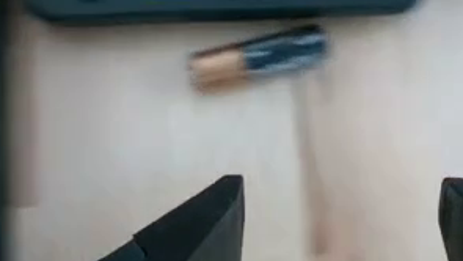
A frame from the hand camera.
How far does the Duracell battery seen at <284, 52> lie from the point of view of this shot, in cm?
Approx. 17.8 cm.
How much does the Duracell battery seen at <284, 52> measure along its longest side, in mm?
Approx. 50 mm.
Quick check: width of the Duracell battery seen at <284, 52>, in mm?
Approx. 13 mm.
